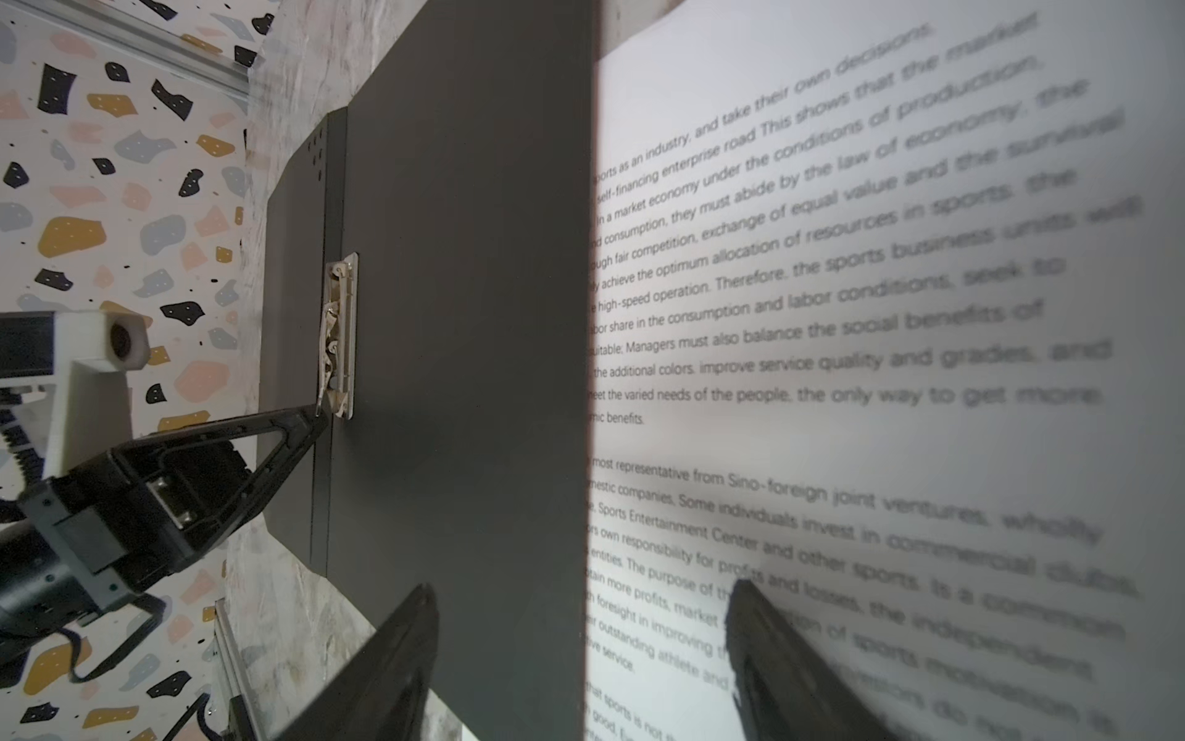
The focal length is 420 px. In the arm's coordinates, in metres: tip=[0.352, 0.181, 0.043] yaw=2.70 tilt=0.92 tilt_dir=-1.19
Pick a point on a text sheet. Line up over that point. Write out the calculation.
Text sheet: pixel (834, 289)
Going straight down, the gripper lands at: (645, 572)
Gap right in the picture ≈ 0.050 m
Gap up in the picture ≈ 0.063 m
Picture right, in the arm's axes = (cos(yaw), sin(yaw)) = (cos(2.70), sin(2.70)) = (-0.904, 0.427)
Picture up, in the arm's axes = (-sin(yaw), cos(yaw)) = (-0.427, -0.904)
Move = gap right · picture right + gap up · picture up = 0.050 · (-0.904, 0.427) + 0.063 · (-0.427, -0.904) = (-0.072, -0.036) m
Goal = tip + move = (0.352, 0.181) + (-0.072, -0.036) = (0.280, 0.145) m
Length of the move = √((-0.072)² + (-0.036)²) = 0.080 m
Lined up already (within 0.02 m)? 0.080 ≥ 0.02, so no
